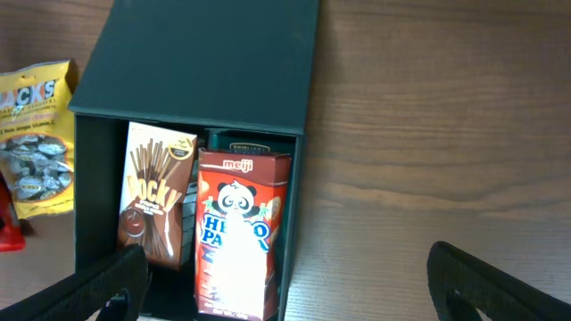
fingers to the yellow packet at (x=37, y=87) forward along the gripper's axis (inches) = 10
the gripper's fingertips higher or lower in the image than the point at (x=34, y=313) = higher
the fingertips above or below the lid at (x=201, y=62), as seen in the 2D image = below
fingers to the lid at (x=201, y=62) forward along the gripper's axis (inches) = 8
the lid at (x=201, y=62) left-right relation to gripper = left
